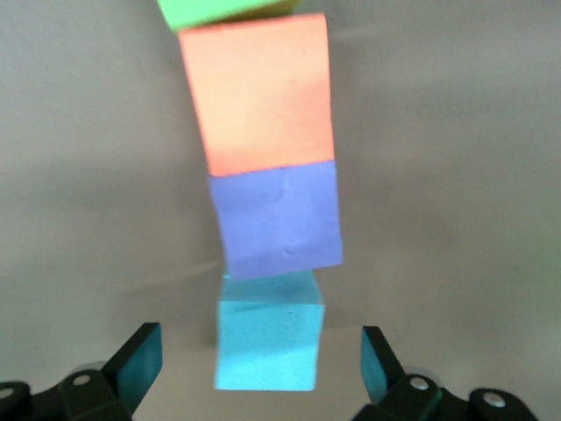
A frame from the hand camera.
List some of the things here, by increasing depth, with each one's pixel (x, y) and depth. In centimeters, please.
- orange cube: [260, 89]; 14.5 cm
- blue cube: [277, 221]; 17.1 cm
- light blue cube: [270, 328]; 19.1 cm

